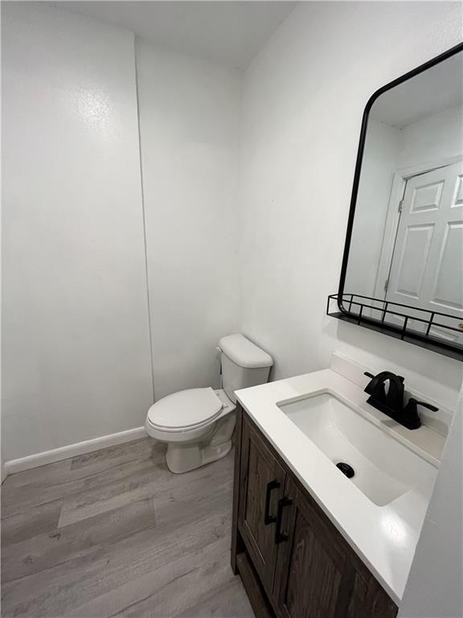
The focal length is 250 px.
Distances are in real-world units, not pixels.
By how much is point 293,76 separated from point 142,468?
2.37m

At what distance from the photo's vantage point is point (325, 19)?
39.4 inches

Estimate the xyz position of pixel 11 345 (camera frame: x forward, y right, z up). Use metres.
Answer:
(1.39, -1.24, -0.21)

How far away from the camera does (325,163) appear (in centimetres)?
107

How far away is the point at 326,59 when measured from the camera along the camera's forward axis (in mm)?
1013

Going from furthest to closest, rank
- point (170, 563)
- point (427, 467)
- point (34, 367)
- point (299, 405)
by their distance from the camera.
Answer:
1. point (34, 367)
2. point (170, 563)
3. point (299, 405)
4. point (427, 467)

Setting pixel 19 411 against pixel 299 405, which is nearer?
pixel 299 405

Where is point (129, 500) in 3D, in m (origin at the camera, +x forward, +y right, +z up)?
(1.40, -0.58, -1.09)

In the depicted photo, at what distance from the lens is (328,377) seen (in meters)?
1.06

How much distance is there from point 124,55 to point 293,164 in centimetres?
107

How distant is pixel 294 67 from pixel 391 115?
2.16 ft

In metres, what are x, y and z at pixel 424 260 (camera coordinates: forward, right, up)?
(0.78, 0.61, 0.15)

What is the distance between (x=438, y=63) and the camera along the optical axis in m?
0.69

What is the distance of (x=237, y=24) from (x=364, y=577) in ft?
6.84

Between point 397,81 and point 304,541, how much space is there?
138 centimetres

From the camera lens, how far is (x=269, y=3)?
43.9 inches

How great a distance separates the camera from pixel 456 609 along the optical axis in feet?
1.03

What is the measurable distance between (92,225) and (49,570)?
1681mm

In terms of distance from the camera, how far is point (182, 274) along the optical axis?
67.3 inches

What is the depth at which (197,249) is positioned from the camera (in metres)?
1.71

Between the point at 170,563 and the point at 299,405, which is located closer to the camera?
the point at 299,405

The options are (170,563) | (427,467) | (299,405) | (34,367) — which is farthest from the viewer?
(34,367)

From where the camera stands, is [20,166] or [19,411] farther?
[19,411]
